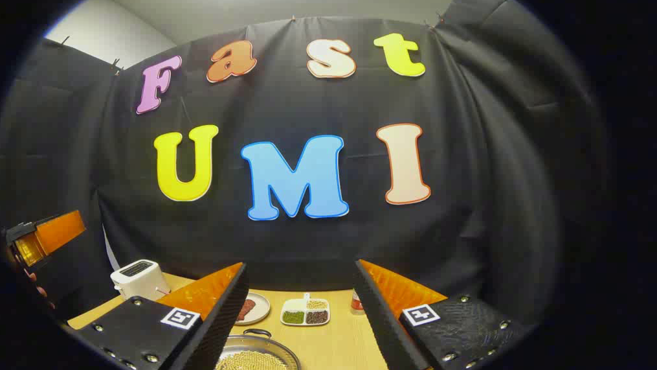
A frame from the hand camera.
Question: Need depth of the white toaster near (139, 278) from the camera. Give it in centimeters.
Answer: 40.5 centimeters.

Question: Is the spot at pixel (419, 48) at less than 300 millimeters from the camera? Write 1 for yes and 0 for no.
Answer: 0

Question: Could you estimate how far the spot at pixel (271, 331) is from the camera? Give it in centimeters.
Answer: 47.0 centimeters.

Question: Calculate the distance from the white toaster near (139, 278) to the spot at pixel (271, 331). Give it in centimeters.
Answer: 48.5 centimeters.

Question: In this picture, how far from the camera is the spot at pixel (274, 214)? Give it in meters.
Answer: 0.688 meters.

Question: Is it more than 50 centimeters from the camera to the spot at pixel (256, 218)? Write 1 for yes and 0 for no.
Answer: 1

